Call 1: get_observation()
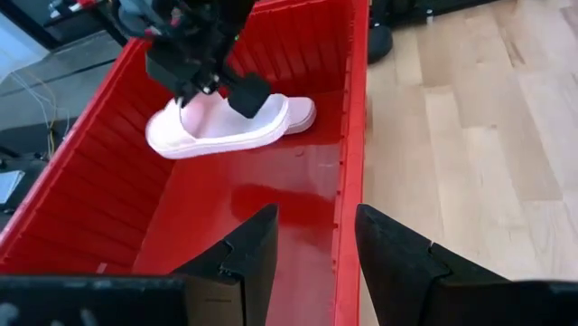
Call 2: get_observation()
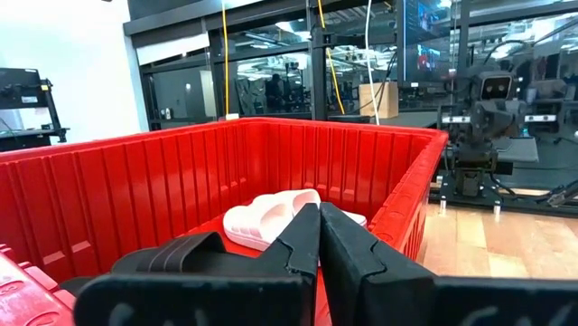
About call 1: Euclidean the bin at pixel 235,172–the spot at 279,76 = 21 centimeters
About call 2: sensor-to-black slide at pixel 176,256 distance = 38 centimeters
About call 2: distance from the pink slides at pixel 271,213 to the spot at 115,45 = 571 centimeters
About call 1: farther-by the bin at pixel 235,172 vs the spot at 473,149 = 13 centimeters
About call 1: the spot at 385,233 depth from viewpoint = 8 centimeters
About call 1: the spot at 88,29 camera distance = 418 centimeters
